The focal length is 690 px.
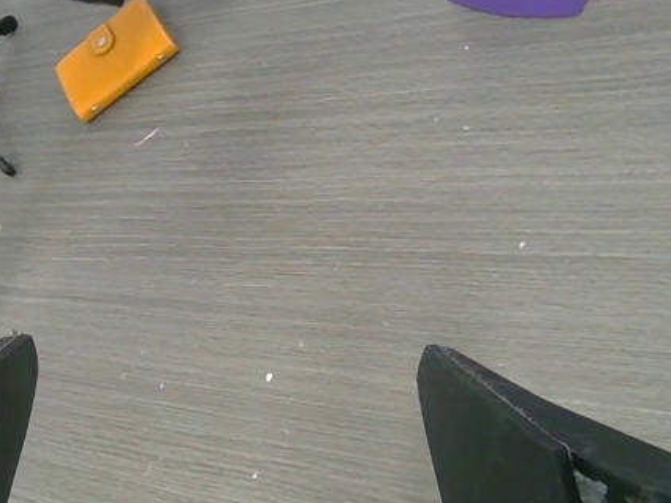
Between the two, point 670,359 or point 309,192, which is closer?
point 670,359

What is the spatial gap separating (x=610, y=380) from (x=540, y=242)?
87 mm

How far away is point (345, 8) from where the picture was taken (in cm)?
54.2

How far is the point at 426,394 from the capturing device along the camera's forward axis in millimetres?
148

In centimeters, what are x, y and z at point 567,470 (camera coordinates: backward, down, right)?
(-8.7, 2.7, 2.8)

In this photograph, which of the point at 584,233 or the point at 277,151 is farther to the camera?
the point at 277,151

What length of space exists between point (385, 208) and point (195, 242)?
0.464 feet

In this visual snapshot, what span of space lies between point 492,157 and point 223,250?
0.190m

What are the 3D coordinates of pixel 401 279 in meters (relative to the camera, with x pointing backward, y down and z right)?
(-0.437, 0.018, 0.039)

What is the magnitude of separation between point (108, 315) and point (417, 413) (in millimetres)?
241

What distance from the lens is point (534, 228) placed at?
1.393 feet

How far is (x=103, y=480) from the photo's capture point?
44.3 centimetres

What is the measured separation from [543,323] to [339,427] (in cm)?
13.0

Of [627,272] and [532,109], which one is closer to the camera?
[627,272]

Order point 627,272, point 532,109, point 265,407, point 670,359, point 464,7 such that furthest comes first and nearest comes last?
1. point 464,7
2. point 532,109
3. point 265,407
4. point 627,272
5. point 670,359

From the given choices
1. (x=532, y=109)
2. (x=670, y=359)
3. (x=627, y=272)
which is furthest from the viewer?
(x=532, y=109)

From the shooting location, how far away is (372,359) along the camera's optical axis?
421 millimetres

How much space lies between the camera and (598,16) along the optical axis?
1.540 feet

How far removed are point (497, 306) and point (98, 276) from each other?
295 mm

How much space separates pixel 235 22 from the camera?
576mm

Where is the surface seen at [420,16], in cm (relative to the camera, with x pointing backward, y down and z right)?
(-51.6, -16.9, 5.8)

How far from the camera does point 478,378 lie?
0.121 meters

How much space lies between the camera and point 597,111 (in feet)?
1.455
